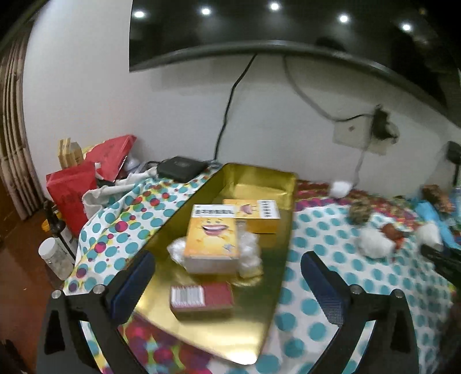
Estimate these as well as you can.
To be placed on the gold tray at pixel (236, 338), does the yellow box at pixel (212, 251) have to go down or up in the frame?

Down.

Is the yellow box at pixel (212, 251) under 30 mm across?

No.

